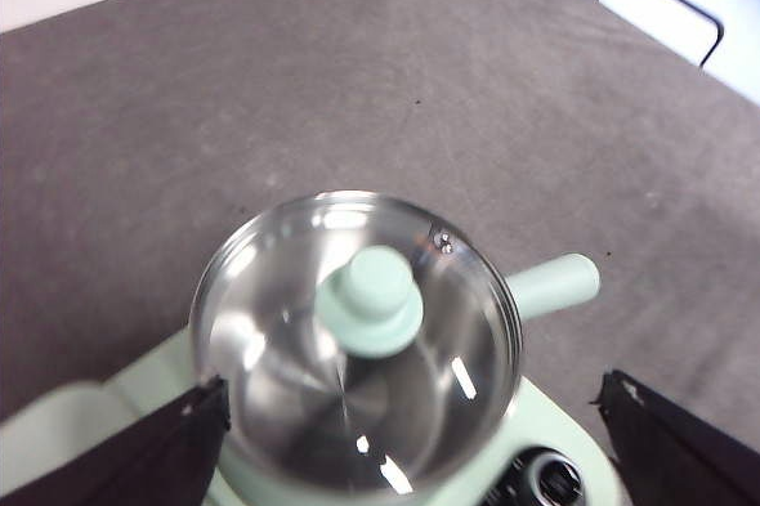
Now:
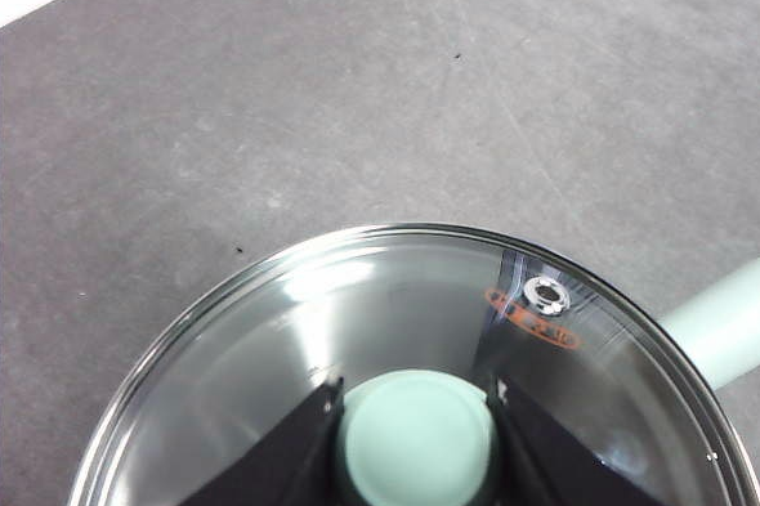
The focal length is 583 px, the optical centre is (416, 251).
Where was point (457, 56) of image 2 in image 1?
[418, 101]
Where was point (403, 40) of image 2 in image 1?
[380, 82]
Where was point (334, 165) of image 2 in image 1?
[317, 163]
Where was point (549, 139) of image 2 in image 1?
[472, 172]
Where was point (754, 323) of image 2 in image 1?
[555, 282]
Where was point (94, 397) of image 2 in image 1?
[131, 289]
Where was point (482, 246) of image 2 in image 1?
[415, 212]
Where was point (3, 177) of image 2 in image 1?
[66, 126]
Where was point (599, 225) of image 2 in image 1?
[496, 236]
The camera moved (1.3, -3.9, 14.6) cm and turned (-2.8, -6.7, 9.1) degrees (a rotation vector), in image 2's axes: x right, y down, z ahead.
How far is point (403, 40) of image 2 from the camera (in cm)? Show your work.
Same point in image 1: (380, 82)
Lens distortion: small
With the camera's turn undone = (380, 82) rotated by (2.8, 6.7, -9.1) degrees = (419, 54)
Shift in x = 419 − 403 = 16 px
Pixels from centre = 419 − 416 = 3 px
Depth = (focal length × move right − pixels from centre × move ahead) / shift = (583 × 1.3 − 3 × 14.6) / 16 = (757.9 − 43.8) / 16 = 714.1 / 16 = 44.6 cm
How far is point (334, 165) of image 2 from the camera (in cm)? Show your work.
Same point in image 1: (317, 163)
Lens distortion: small
With the camera's turn undone = (317, 163) rotated by (2.8, 6.7, -9.1) degrees = (371, 147)
Shift in x = 371 − 334 = 37 px
Pixels from centre = 371 − 416 = -45 px
Depth = (focal length × move right − pixels from centre × move ahead) / shift = (583 × 1.3 − (-45) × 14.6) / 37 = (757.9 − (-657)) / 37 = 1414.9 / 37 = 38.2 cm
